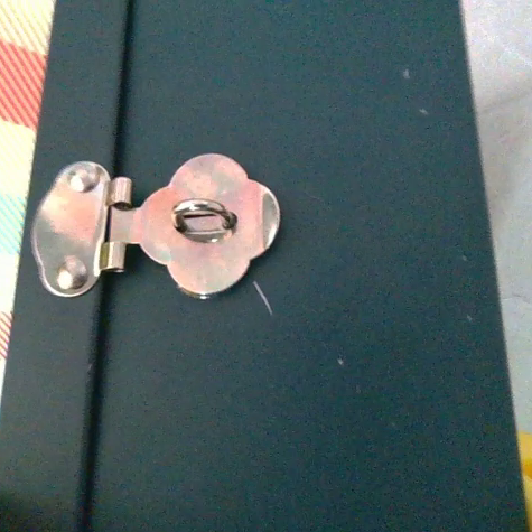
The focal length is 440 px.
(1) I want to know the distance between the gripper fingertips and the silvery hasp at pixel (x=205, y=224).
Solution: 49 millimeters
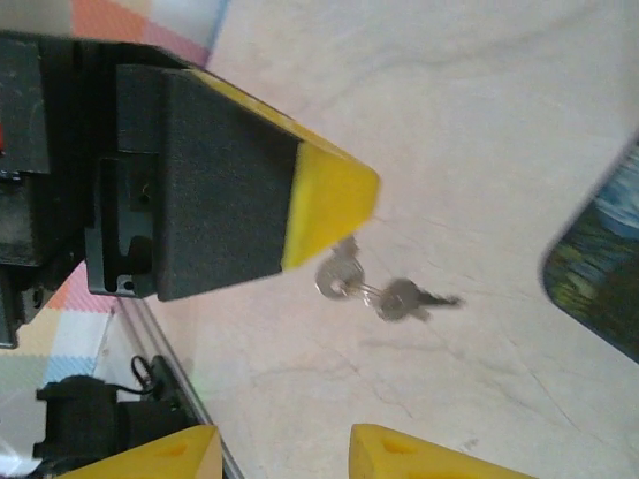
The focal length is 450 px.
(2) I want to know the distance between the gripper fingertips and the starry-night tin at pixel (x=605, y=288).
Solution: 112 millimeters
